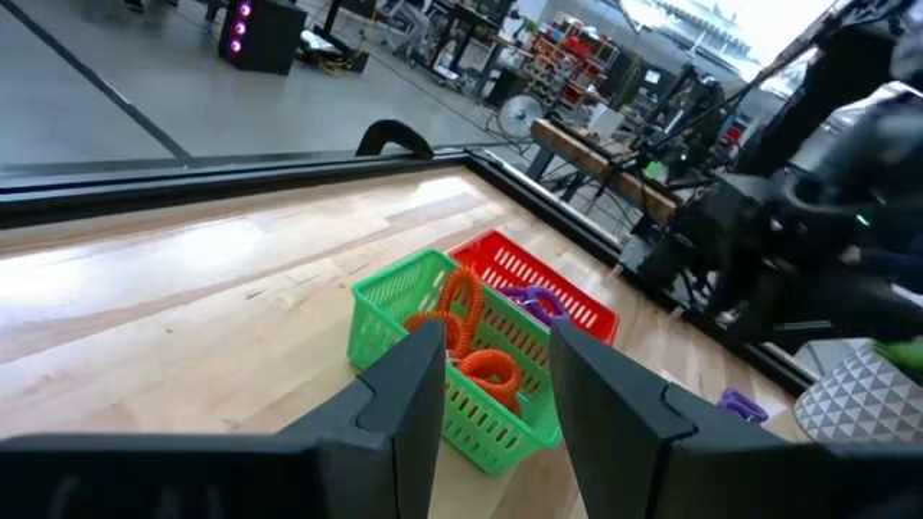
1. How far off are the gripper fingertips from the red basket at 508,267?
Options: 14.9 cm | 23.0 cm | 9.7 cm | 35.5 cm
35.5 cm
2. In the camera on the hand, the green basket at 495,437 is how much up or down from the gripper center line?
Options: down by 13.1 cm | up by 13.1 cm
down by 13.1 cm
3. what's the forward distance to the purple spring keychain at 534,294 from the fingertips along the gripper's axis
Options: 16.9 cm | 28.4 cm
28.4 cm
4. how far do I still have to push forward to be even with the green basket at 495,437
Options: 6.4 cm | 12.3 cm
12.3 cm
5. teleop check: sideways distance from claw to the purple spring keychain at 534,294?
Options: left by 5.0 cm | right by 5.0 cm
right by 5.0 cm
